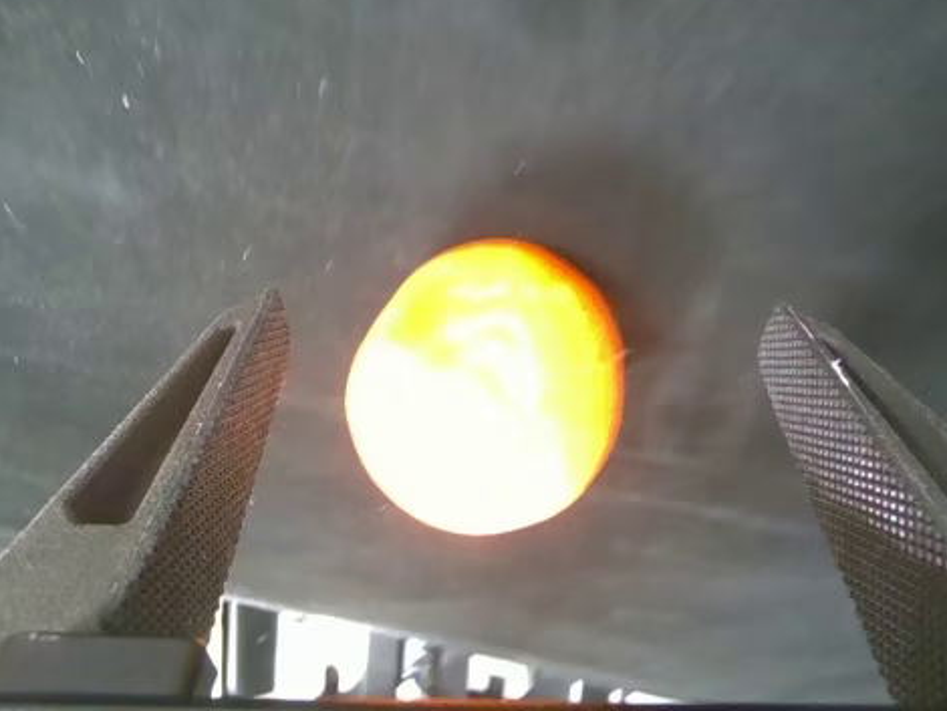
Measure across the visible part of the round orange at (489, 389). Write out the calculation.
Physical size ≈ 6.9 cm
Edge pixels: (378, 318), (605, 463)
Size in the image = √((605 − 378)² + (463 − 318)²) = 269 px
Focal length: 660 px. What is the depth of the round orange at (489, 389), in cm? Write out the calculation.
Depth = focal length × physical size / size in the image = 660 × 6.9 / 269 = 16.9 cm
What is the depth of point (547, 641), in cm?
31.3
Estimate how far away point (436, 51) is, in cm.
16.7
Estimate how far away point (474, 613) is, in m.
0.31
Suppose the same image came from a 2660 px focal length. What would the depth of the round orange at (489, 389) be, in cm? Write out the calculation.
Depth = focal length × physical size / size in the image = 2660 × 6.9 / 269 = 68.2 cm
